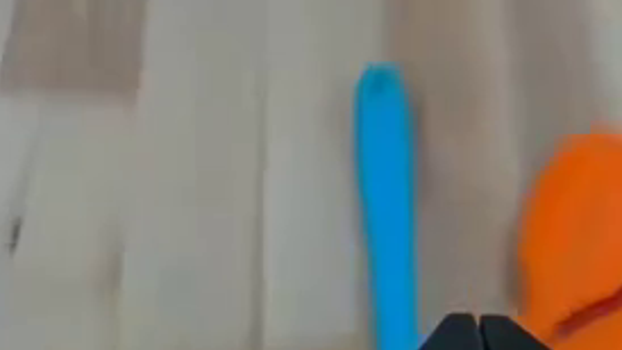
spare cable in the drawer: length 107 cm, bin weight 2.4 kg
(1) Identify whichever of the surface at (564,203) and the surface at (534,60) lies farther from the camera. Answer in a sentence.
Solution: The surface at (534,60) is the farther one.
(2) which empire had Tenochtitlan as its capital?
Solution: the Aztec Empire
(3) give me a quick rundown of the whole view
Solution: A blurry view of a pale, wood-look surface with plank lines. A long blue strip-like item runs up from the bottom edge, and a rounded orange item with a dark red mark is cut off at the right. Black gripper tips show at the bottom.
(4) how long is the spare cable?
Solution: The spare cable is 107 cm long.
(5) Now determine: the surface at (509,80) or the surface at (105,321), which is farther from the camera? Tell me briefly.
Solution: The surface at (509,80).
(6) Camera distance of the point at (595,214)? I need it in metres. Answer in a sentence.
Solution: The camera is 0.226 m from the point at (595,214).
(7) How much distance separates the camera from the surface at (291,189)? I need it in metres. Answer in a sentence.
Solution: Its depth is about 0.251 m.
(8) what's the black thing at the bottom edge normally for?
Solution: It's a gripper, used for grasping and holding objects.
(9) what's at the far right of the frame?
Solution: a rounded orange object, partly cut off
